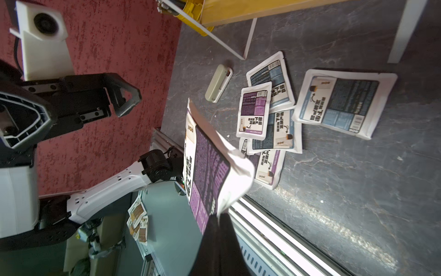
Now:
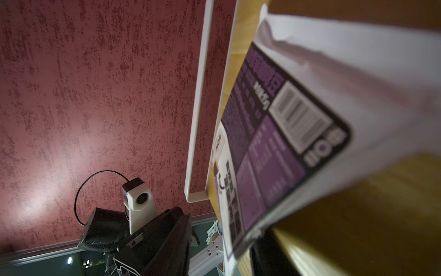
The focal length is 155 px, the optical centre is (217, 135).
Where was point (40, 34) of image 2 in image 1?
out of view
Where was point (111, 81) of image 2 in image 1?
out of view
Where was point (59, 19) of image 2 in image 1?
out of view
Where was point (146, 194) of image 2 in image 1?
moved
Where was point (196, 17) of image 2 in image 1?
out of view
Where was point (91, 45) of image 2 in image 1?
out of view
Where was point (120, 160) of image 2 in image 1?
out of view
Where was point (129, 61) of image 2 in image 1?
out of view
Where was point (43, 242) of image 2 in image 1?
out of view
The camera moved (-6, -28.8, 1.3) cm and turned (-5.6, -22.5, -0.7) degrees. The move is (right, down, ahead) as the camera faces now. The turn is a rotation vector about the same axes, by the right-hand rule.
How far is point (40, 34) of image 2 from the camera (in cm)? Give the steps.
In image 1: out of view, so can't triangulate
Estimated depth ~ 40.1 cm
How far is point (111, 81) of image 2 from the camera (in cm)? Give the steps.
In image 1: out of view, so can't triangulate
Estimated depth ~ 49.6 cm
